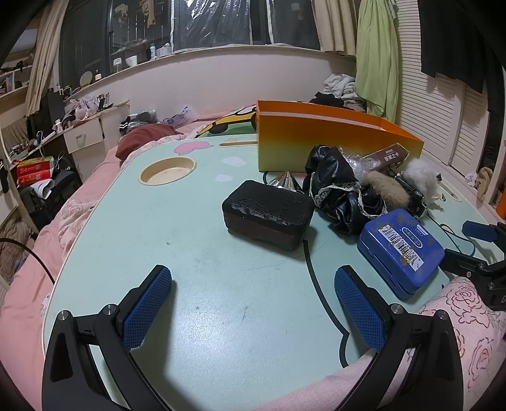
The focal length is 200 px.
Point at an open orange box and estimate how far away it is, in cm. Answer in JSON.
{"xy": [319, 139], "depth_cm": 17.9}
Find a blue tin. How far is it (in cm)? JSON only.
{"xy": [402, 247], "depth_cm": 9.9}
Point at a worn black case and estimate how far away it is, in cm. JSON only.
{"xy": [269, 211], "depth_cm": 12.6}
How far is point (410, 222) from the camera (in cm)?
11.6
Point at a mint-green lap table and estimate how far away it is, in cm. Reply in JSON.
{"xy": [189, 259], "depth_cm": 12.1}
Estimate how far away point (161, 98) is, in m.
1.236
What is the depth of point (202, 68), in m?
1.123
